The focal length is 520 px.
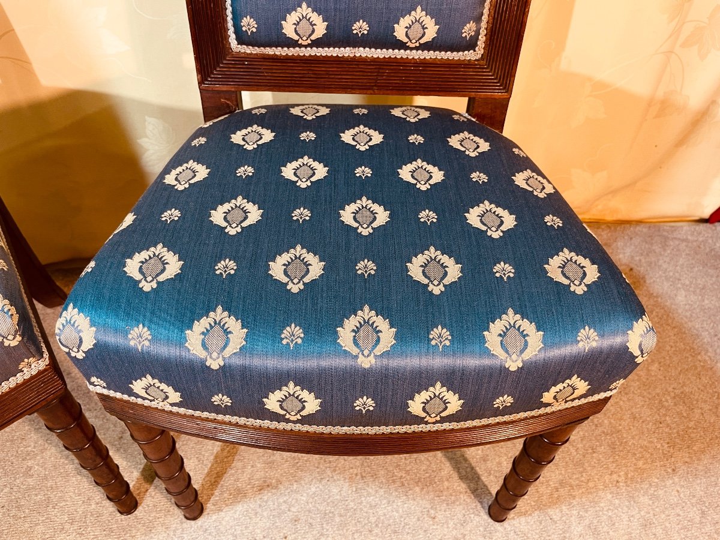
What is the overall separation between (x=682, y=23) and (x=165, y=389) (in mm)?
911

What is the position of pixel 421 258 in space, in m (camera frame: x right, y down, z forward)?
(0.05, -0.01, 0.44)

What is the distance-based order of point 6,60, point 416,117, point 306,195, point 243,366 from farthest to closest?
point 6,60
point 416,117
point 306,195
point 243,366

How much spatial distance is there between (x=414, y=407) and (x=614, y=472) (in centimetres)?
49

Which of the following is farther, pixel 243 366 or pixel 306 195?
pixel 306 195

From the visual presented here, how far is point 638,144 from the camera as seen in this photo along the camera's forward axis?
39.0 inches

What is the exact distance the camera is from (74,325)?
1.38ft

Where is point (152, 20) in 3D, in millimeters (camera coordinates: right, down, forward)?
(-292, -350, 735)

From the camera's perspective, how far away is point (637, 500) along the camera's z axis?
0.73 meters

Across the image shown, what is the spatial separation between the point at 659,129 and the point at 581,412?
71 centimetres

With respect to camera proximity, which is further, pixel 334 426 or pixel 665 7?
pixel 665 7

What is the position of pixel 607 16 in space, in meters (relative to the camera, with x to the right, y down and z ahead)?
(0.38, -0.39, 0.80)

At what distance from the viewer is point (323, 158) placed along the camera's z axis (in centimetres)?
54

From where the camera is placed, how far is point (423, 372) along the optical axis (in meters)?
0.40

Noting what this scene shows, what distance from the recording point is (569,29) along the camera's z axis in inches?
32.0

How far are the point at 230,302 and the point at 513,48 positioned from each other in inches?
16.4

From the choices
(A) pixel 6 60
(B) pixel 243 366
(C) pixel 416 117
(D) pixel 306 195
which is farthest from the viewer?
(A) pixel 6 60

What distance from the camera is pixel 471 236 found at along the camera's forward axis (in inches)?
18.3

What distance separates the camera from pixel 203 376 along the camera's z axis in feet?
1.36

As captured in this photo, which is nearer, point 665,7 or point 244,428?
point 244,428

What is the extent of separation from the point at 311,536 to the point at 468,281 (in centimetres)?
45

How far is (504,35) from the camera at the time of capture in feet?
1.87

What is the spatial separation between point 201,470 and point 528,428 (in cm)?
49
